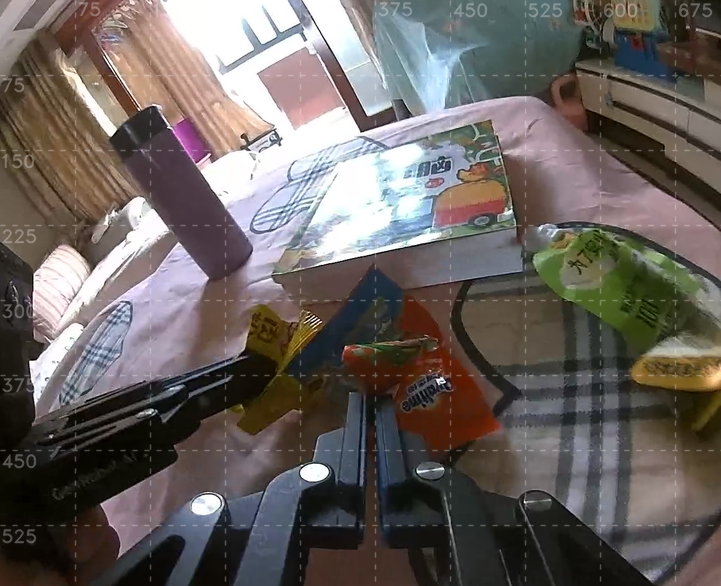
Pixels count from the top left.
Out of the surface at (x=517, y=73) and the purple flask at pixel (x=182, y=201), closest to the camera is the purple flask at pixel (x=182, y=201).
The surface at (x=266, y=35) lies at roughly 2.755 m from the camera.
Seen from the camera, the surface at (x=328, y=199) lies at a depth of 0.285 m.
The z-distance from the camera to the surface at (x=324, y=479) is 0.072 m.
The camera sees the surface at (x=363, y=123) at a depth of 2.221 m.
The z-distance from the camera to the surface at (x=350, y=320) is 0.150 m.
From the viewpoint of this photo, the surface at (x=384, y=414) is 0.104 m away.
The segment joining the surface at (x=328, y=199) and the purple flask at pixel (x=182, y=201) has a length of 0.150 m.
